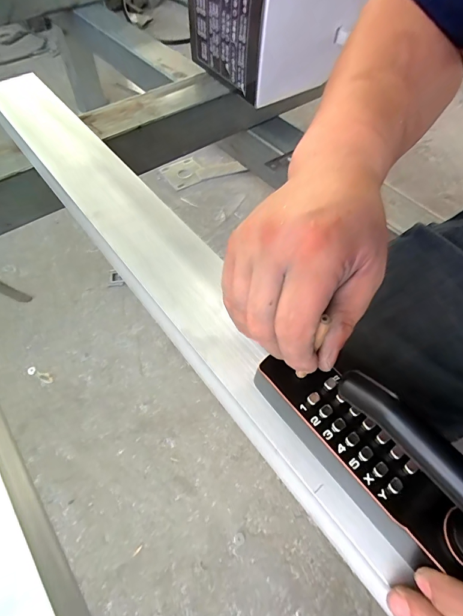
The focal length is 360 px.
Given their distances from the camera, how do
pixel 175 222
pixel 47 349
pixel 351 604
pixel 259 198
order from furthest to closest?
pixel 259 198, pixel 47 349, pixel 351 604, pixel 175 222

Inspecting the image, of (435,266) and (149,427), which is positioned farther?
(149,427)

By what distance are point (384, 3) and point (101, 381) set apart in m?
0.717

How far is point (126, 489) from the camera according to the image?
2.077 feet

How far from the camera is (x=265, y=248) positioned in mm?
182

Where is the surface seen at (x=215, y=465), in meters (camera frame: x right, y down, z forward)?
(-0.030, 0.294, 0.664)

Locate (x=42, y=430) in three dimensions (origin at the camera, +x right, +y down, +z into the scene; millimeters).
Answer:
(-367, 239, 676)

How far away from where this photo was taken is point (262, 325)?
0.189 m

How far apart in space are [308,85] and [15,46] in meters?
1.801

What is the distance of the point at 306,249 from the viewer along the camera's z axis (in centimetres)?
17.0

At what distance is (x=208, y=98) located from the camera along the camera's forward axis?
1.871 feet

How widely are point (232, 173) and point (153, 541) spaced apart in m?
1.026

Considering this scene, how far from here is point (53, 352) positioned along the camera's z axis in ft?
2.523

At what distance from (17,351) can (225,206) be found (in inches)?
26.43

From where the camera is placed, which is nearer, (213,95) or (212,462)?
(213,95)

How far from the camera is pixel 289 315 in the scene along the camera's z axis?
6.84 inches

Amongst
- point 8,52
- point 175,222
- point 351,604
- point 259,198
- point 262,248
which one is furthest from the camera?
point 8,52

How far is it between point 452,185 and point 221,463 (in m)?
1.100

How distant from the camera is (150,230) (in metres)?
0.335

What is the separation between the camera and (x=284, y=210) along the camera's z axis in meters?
0.185

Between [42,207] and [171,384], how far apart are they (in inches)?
16.42

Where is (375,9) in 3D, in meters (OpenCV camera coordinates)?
(0.111, -0.232, 0.282)
